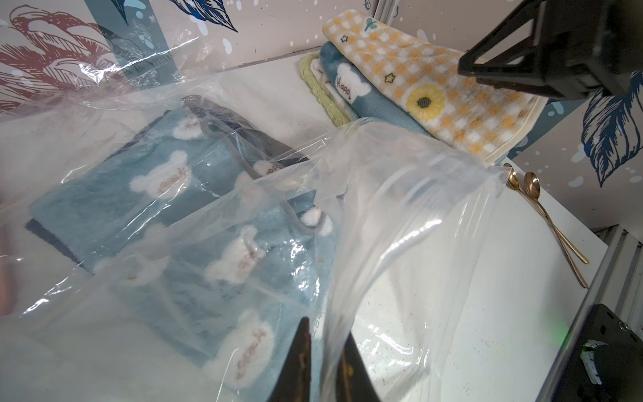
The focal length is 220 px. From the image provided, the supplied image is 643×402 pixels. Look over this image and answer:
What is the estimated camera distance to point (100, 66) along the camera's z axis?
0.377m

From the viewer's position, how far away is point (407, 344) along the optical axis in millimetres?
284

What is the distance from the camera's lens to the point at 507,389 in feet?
0.932

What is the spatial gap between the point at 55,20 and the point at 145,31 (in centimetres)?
10.6

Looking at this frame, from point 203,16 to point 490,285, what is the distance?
25.90 inches

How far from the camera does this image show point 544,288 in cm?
36.3

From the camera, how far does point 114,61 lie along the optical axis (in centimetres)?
38.3

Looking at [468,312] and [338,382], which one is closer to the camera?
[338,382]

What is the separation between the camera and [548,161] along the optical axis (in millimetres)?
519

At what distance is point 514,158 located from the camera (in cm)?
57.0

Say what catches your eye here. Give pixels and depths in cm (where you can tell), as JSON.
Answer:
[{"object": "yellow checked blanket", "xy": [445, 100], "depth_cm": 31.5}, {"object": "film", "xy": [400, 215]}]

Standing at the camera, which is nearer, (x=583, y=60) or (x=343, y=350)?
(x=343, y=350)

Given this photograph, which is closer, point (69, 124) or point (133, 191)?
point (133, 191)

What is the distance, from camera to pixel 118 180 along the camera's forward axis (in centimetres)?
24.0

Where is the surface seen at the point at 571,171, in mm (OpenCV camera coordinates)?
(553, -51, 494)

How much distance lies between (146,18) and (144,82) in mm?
95

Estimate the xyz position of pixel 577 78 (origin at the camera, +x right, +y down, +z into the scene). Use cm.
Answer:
(17.5, -7.5, 15.2)

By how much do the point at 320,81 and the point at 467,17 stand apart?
1.275 feet
